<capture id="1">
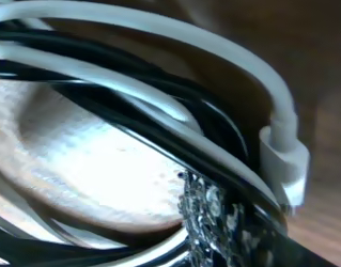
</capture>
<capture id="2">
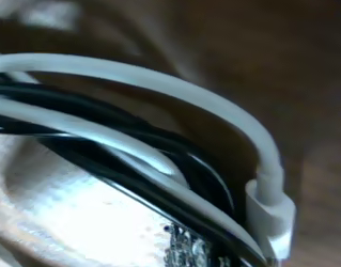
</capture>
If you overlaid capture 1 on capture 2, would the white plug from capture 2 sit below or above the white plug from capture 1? Below
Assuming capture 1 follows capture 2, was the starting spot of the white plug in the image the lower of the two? Yes
